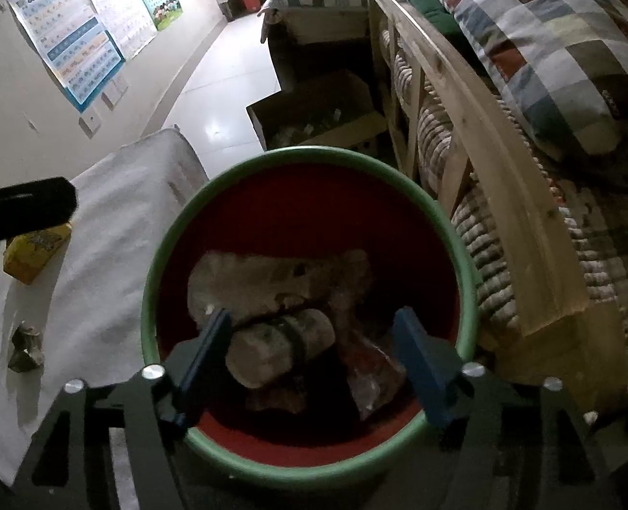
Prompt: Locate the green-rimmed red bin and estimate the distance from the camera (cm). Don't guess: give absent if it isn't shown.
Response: (311, 158), 23 cm

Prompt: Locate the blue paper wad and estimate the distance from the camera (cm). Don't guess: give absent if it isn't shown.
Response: absent

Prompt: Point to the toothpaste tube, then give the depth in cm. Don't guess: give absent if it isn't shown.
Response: absent

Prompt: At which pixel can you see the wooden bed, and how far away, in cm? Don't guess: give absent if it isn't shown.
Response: (498, 165), 15 cm

